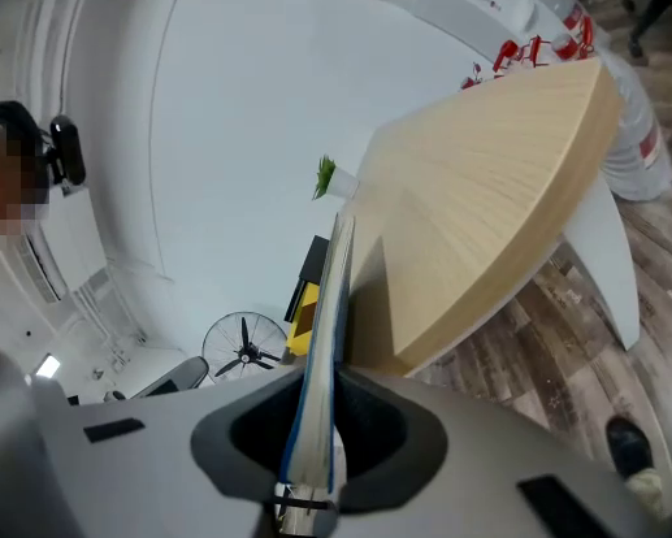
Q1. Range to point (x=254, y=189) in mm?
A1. 1017 millimeters

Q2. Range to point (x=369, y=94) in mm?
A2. 709 millimeters

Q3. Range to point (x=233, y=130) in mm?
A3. 828 millimeters

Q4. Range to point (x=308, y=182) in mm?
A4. 981 millimeters

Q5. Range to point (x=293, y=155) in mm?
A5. 901 millimeters

